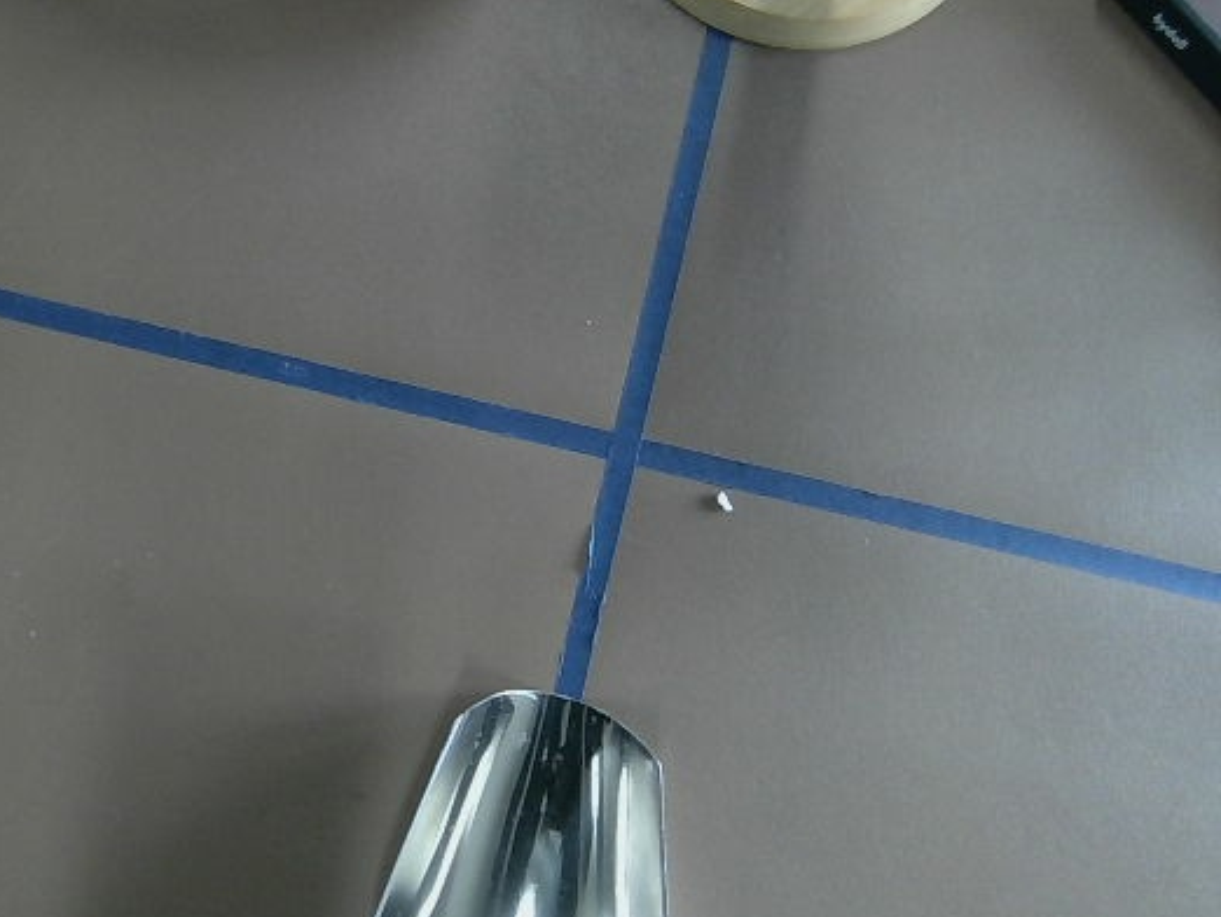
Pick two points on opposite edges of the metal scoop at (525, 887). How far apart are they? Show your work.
Physical span ≈ 9.0 cm
Edges: (387, 887), (663, 887)
Span in pixels = 663 - 387 = 276 px
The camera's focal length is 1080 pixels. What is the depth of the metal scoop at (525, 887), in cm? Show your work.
Depth = focal length × physical span / span in pixels = 1080 × 9.0 / 276 = 35.2 cm
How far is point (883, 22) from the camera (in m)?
0.391
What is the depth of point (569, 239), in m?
0.389
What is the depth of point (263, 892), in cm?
36.6
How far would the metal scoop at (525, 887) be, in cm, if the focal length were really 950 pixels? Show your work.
Depth = focal length × physical span / span in pixels = 950 × 9.0 / 276 = 31.0 cm
